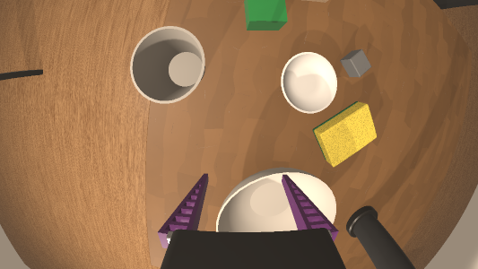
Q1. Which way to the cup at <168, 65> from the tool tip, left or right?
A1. left

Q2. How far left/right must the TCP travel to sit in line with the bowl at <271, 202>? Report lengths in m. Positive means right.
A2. 0.060

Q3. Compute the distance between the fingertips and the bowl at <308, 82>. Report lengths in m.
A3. 0.196

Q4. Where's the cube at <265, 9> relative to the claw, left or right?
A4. right

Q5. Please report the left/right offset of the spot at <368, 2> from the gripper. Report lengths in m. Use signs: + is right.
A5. 0.241

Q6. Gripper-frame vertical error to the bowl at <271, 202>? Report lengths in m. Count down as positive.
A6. 0.130

